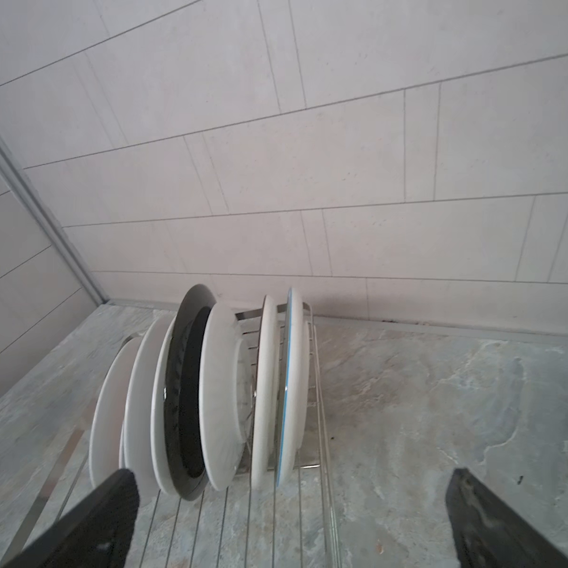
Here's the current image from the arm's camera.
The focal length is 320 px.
Query: Starting from the middle of the photo, should the arm slide left or right to avoid the glossy dark plate at (181, 381)?
Result: right
Query: A person stands in front of the camera, facing it. Which of their hands, left or right, is farther from the glossy dark plate at (181, 381)?
Result: left
